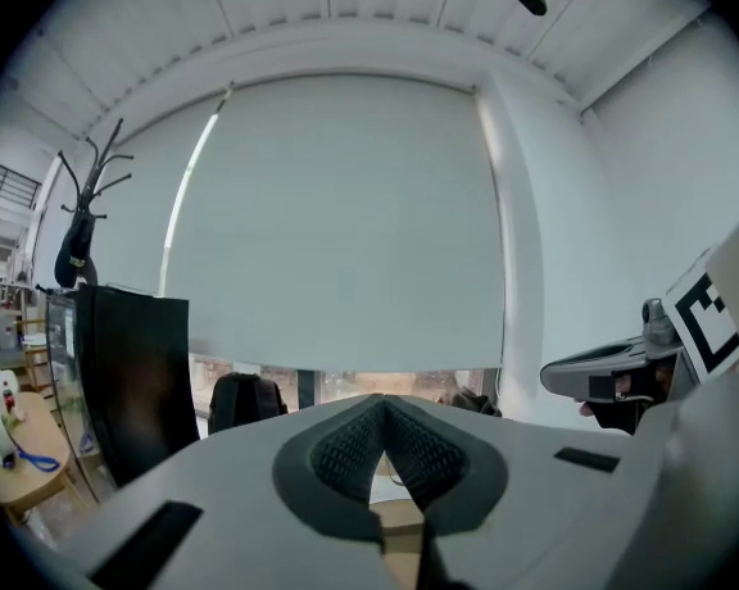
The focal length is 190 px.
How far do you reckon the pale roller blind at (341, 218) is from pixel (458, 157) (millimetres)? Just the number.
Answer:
732
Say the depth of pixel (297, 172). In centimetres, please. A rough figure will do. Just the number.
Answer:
80
